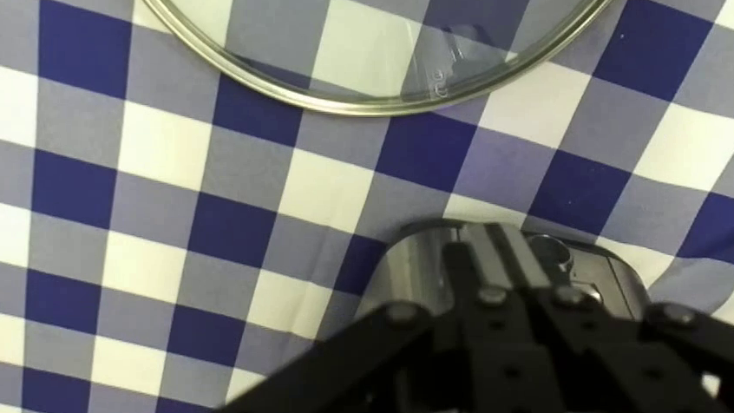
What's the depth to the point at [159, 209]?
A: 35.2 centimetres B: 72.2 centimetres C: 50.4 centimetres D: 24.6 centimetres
A
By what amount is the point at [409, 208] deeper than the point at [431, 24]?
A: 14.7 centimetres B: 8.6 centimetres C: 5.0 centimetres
C
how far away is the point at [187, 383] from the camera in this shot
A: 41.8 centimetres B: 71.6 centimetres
A
